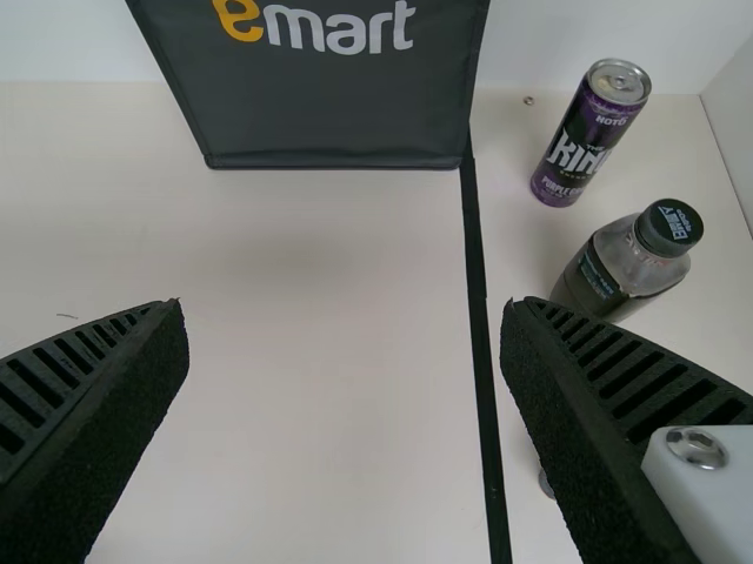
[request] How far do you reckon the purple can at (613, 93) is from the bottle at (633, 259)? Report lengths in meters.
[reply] 0.151 meters.
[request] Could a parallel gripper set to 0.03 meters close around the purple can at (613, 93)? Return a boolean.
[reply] False
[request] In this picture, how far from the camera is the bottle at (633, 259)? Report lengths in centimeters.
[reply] 33.7 centimeters.
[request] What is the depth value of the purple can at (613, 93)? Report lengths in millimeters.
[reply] 387 millimeters.
